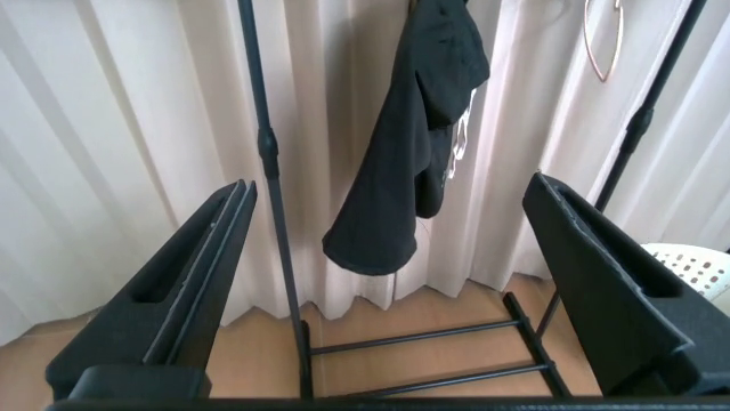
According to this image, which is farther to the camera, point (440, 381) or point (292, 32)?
point (440, 381)

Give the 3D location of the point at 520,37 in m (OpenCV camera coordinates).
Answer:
(0.377, -0.391, 0.869)

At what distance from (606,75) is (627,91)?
0.088 meters

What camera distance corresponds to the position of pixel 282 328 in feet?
4.193

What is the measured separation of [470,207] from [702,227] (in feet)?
3.266

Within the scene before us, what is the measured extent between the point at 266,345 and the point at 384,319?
407 millimetres

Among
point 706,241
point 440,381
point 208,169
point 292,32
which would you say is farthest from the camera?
point 706,241

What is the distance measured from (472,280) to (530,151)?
0.573m

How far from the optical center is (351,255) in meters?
0.589

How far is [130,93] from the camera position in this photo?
77.3 centimetres

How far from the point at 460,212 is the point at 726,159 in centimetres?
87.9

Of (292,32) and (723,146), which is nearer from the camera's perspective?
(292,32)

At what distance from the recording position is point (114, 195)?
0.960 meters

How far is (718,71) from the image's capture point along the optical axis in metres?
0.959

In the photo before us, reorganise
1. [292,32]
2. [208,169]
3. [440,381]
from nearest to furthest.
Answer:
[292,32], [208,169], [440,381]

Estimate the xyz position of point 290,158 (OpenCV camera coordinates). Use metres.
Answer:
(-0.176, -0.116, 0.944)

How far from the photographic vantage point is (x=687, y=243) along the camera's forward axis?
4.671ft

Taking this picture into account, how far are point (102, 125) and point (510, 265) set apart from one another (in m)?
1.257

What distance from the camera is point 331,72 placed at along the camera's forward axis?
0.792m

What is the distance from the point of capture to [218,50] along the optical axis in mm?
758

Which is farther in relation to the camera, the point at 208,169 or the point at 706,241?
the point at 706,241

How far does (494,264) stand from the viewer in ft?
4.306

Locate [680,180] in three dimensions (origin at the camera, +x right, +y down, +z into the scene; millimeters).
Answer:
(1045, -74, 1199)
